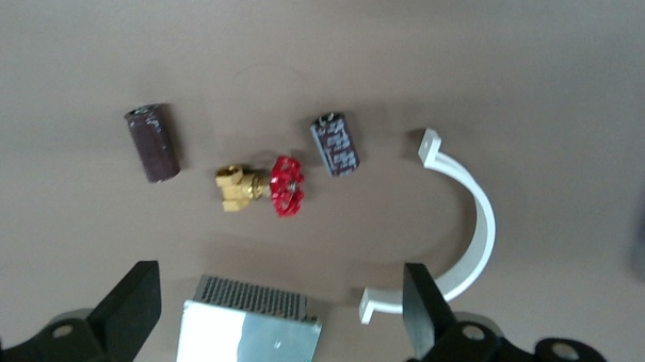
Operator: If the robot clears objects from right to left in the image, which does it pick first, the dark cylinder near 148,130 or the capacitor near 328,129?
Robot: the capacitor
Operator: Would it be a mistake to describe the capacitor as being to the left of the dark cylinder near 148,130 in this photo?
Robot: yes
Operator: If the items were numbered upward starting from the bottom of the picture, which of the capacitor or the white curved bracket gets the smaller number?
Robot: the white curved bracket
Operator: If the photo is rotated 90 degrees clockwise, which ends up farther right: the capacitor or the white curved bracket?
Robot: the capacitor
